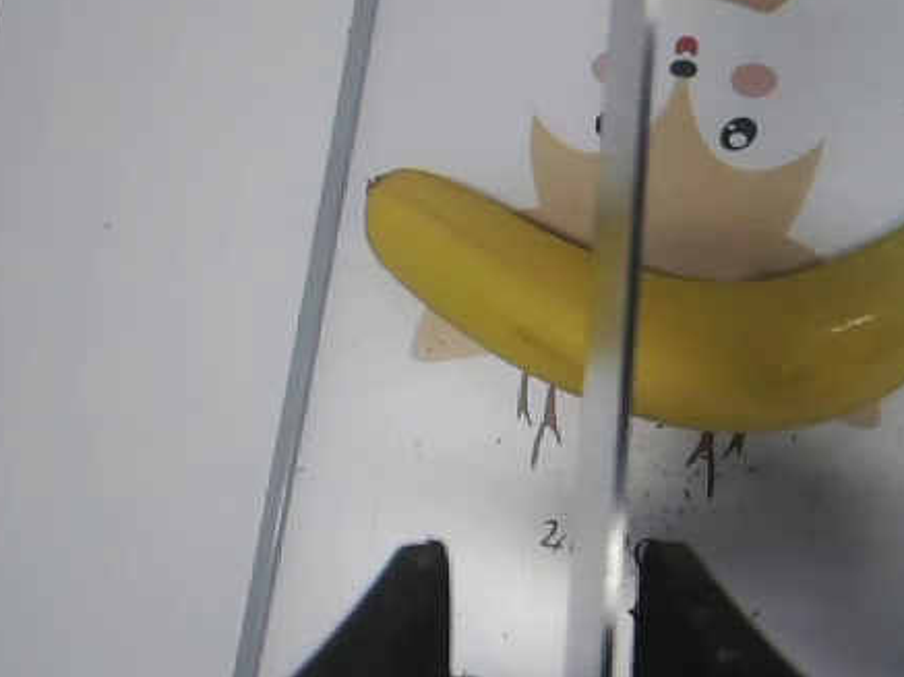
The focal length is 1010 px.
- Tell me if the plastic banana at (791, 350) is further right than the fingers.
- Yes.
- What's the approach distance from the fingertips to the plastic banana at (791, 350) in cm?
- 13.7 cm.
